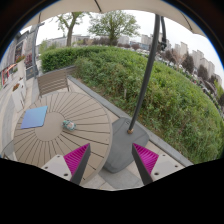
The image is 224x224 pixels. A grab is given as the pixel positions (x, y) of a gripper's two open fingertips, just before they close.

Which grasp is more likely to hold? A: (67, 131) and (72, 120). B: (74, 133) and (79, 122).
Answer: A

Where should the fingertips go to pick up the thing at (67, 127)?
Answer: [[65, 130], [72, 120]]

